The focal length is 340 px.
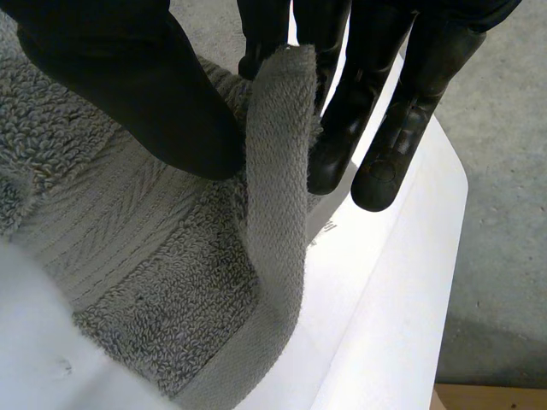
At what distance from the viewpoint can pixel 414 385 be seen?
0.960 ft

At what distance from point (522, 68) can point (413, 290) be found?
17.15 inches

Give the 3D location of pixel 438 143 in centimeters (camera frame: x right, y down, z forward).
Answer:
(28.7, -10.1, 57.2)

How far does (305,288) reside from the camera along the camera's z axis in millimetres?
231

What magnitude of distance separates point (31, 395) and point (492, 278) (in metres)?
0.831

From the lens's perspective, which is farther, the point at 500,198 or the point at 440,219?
the point at 500,198

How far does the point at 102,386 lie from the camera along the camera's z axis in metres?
0.136

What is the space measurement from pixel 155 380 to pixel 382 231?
0.251 meters

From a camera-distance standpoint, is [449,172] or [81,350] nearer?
[81,350]

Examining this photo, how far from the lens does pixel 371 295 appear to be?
284 millimetres

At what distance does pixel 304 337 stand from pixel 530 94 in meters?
0.574

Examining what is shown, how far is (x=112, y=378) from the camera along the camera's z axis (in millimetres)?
140

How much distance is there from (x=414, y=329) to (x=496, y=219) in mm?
465

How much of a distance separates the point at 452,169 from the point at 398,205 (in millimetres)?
276

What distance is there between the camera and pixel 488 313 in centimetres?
76.9

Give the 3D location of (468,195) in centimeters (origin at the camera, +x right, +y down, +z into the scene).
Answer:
(39.3, -1.4, 66.4)

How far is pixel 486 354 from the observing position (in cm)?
82.3

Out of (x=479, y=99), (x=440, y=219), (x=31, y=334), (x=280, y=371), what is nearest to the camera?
(x=31, y=334)

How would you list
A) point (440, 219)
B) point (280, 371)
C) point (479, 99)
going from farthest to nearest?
point (479, 99) > point (440, 219) > point (280, 371)

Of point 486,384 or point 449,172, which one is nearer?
point 449,172

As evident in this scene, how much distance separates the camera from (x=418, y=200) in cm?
42.2

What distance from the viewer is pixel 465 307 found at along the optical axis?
793mm

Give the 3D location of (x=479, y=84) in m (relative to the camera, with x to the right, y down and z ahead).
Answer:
(0.354, -0.199, 0.567)
